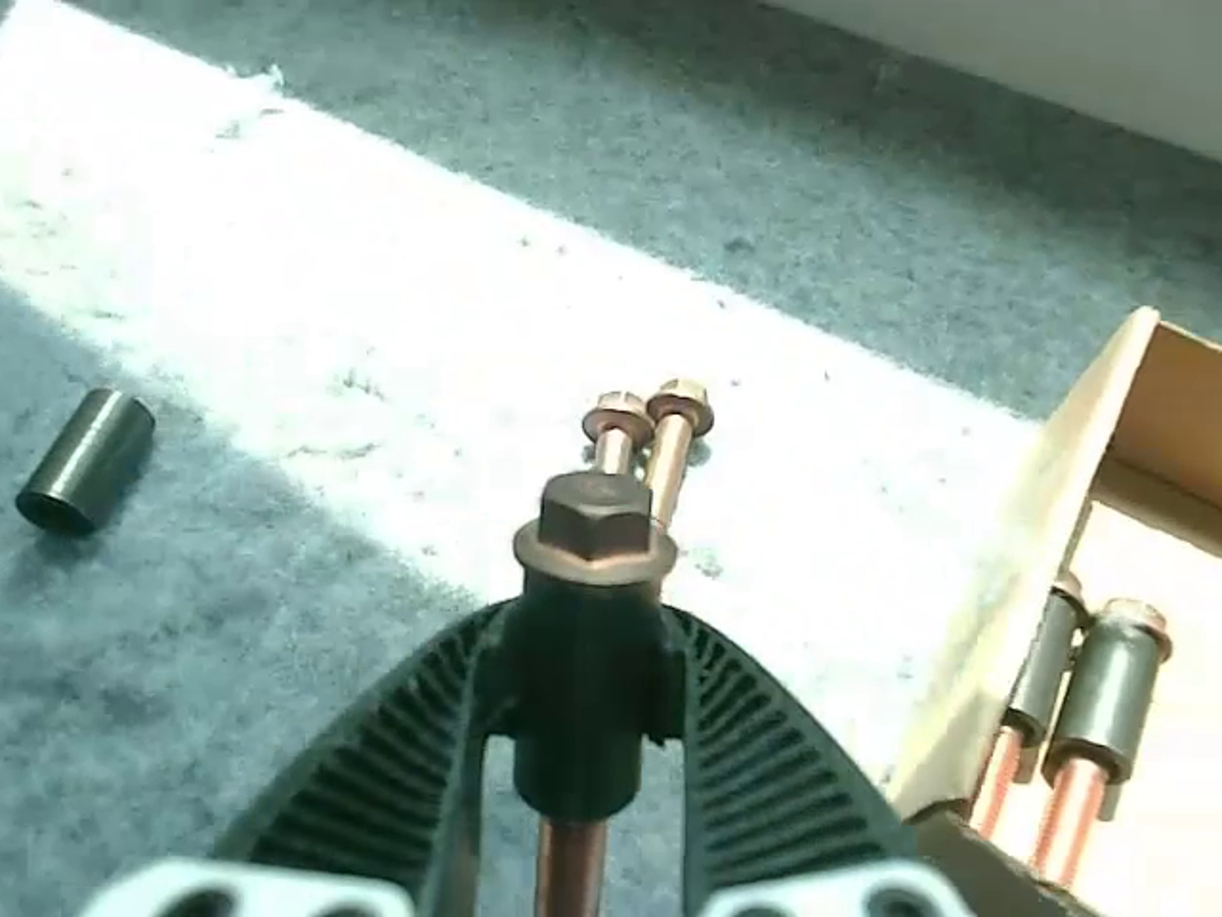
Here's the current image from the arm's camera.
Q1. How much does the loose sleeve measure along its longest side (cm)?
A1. 3.8

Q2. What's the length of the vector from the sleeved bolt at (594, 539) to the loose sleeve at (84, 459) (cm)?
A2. 16.6

